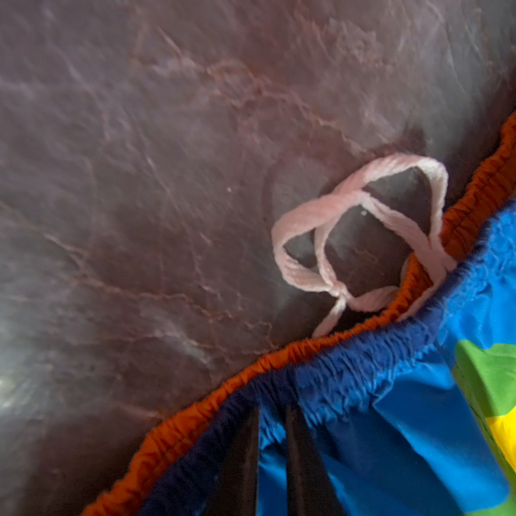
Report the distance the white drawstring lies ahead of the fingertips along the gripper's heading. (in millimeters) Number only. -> 24
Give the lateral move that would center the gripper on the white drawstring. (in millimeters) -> right by 16
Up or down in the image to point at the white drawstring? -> up
